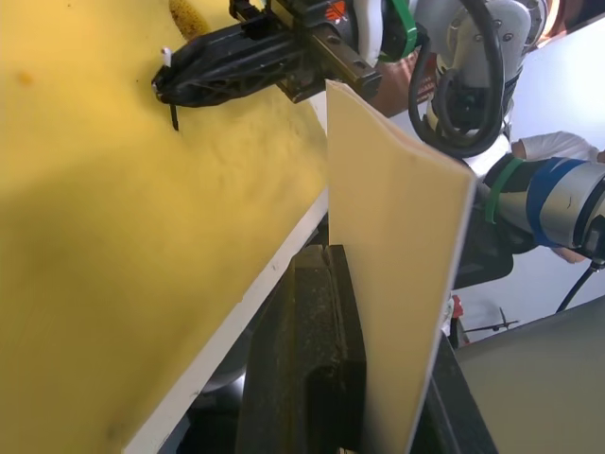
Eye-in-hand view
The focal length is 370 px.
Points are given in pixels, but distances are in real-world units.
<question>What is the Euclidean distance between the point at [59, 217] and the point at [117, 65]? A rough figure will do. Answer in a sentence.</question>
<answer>The point at [59, 217] and the point at [117, 65] are 3 in apart.</answer>
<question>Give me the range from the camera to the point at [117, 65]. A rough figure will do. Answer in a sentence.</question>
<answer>Looking through the camera, the point at [117, 65] is about 7 in away.</answer>
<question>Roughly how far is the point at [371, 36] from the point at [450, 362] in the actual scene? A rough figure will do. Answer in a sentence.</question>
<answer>The distance from the point at [371, 36] to the point at [450, 362] is 7 in.</answer>
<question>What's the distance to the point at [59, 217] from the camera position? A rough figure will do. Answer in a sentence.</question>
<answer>From the lens, the point at [59, 217] is about 5 in away.</answer>
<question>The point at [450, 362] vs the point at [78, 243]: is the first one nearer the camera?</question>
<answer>yes</answer>
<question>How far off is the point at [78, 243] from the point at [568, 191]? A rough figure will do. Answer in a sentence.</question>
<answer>Measured point to point, the point at [568, 191] and the point at [78, 243] are 12 in apart.</answer>
